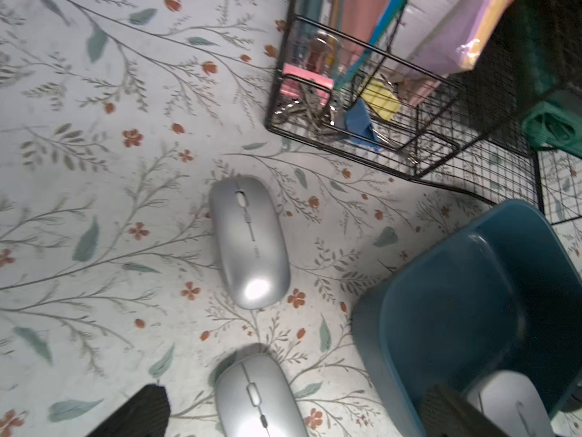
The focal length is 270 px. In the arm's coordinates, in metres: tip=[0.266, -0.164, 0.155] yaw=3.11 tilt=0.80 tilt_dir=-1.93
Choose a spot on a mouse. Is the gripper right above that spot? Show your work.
Mouse: at (263, 426)
Spot straight below the gripper: (237, 355)
Offset right in the picture ≈ 0.018 m
Offset up in the picture ≈ -0.043 m
Picture right, in the arm's axes = (cos(yaw), sin(yaw)) = (cos(3.11), sin(3.11)) = (-1.000, 0.032)
Picture up, in the arm's axes = (-sin(yaw), cos(yaw)) = (-0.032, -1.000)
Move = offset right · picture right + offset up · picture up = 0.018 · (-1.000, 0.032) + (-0.043) · (-0.032, -1.000) = (-0.017, 0.044) m
New position = tip + move = (0.266, -0.164) + (-0.017, 0.044) = (0.249, -0.120) m
Distance to move = √((-0.017)² + 0.044²) = 0.047 m
Lined up (within 0.02 m)? 0.047 ≥ 0.02, so no
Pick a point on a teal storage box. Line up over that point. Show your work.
Teal storage box: at (487, 306)
Spot straight below the gripper: (237, 355)
Offset right in the picture ≈ 0.284 m
Offset up in the picture ≈ 0.043 m
Picture right, in the arm's axes = (cos(yaw), sin(yaw)) = (cos(3.11), sin(3.11)) = (-1.000, 0.032)
Picture up, in the arm's axes = (-sin(yaw), cos(yaw)) = (-0.032, -1.000)
Move = offset right · picture right + offset up · picture up = 0.284 · (-1.000, 0.032) + 0.043 · (-0.032, -1.000) = (-0.285, -0.034) m
New position = tip + move = (0.266, -0.164) + (-0.285, -0.034) = (-0.019, -0.198) m
Distance to move = √((-0.285)² + (-0.034)²) = 0.287 m
Lined up before the move (within 0.02 m)? 0.287 ≥ 0.02, so no
